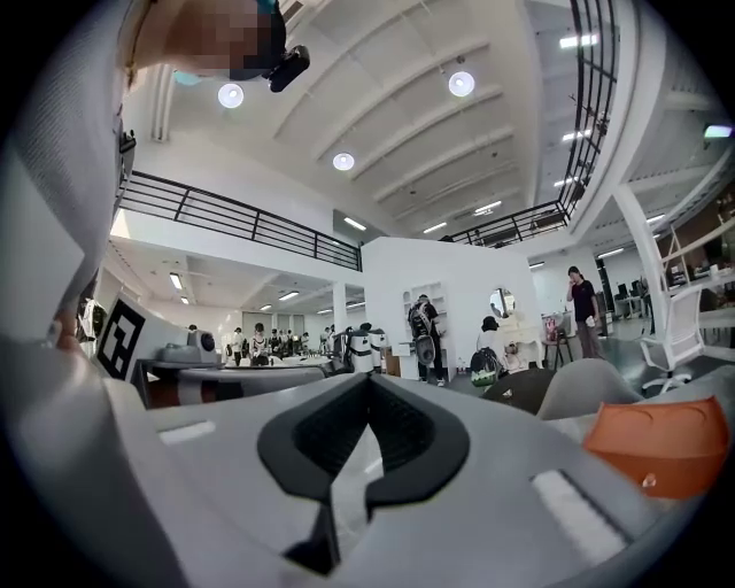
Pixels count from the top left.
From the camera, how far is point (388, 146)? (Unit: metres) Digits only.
4.157

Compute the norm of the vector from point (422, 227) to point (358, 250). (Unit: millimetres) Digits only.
4339

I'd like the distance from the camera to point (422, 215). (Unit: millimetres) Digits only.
7177

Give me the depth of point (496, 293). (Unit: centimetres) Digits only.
273.1

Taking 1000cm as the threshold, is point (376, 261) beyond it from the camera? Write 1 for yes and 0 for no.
0

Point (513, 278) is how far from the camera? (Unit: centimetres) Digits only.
258.4

